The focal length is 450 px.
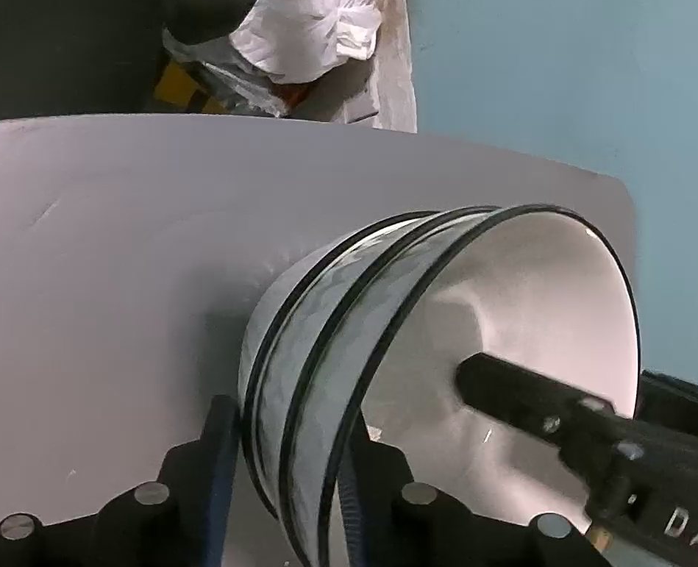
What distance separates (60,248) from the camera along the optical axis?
12.5cm

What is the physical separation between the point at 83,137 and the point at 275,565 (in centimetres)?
19.6

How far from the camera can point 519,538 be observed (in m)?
0.068

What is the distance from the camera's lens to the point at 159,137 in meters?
0.136

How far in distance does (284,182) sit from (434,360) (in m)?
0.081

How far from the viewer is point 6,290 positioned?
0.117 meters

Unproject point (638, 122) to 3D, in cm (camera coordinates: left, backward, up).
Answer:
(-21.8, -26.9, 11.7)

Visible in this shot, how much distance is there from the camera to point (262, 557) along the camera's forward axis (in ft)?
0.576

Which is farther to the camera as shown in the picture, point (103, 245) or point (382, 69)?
point (382, 69)

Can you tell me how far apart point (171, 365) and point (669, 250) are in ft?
1.044

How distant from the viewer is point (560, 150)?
0.342 meters

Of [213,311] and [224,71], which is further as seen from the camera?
[224,71]

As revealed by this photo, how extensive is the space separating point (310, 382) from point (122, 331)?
8.2cm

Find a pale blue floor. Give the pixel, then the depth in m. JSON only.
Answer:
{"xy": [615, 15], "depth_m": 0.259}

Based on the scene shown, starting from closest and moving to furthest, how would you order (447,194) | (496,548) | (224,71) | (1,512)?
(496,548) < (1,512) < (447,194) < (224,71)

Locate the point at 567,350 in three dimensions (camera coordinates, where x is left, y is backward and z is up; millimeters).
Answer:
(-71, -134, -21)

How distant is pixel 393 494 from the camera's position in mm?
79

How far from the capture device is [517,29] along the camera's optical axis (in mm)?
353

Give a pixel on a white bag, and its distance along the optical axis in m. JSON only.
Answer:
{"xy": [314, 15], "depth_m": 0.477}
